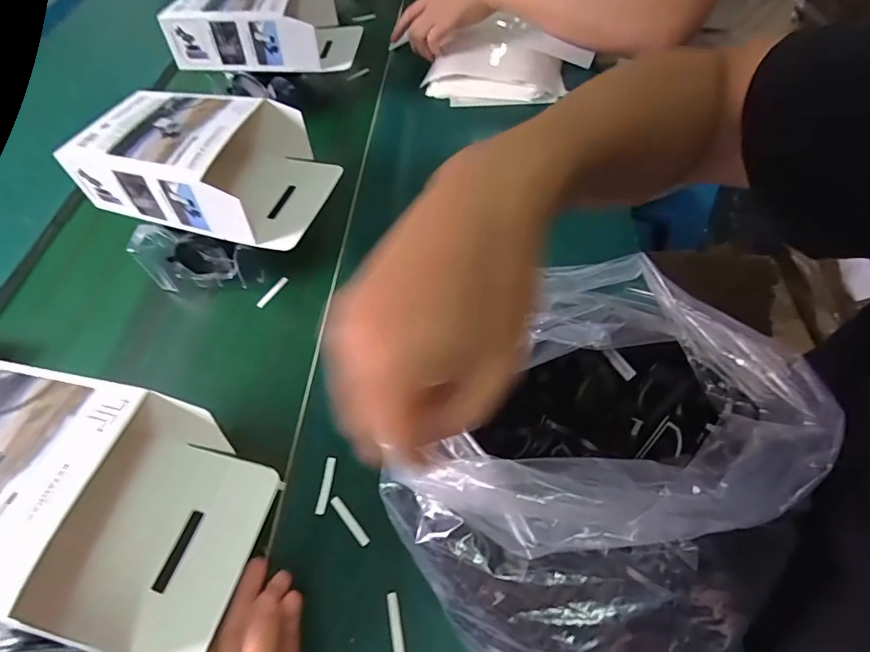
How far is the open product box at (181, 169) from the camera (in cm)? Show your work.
Edge pixels: (58, 147), (319, 213)
True size ~ 29.6 cm
Size in the image = sqrt((319 - 58)**2 + (213 - 147)**2) = 269 px
Focal length ~ 450 px
Depth = focal length * true size / size in the image = 450 * 29.6 / 269 = 49.5 cm
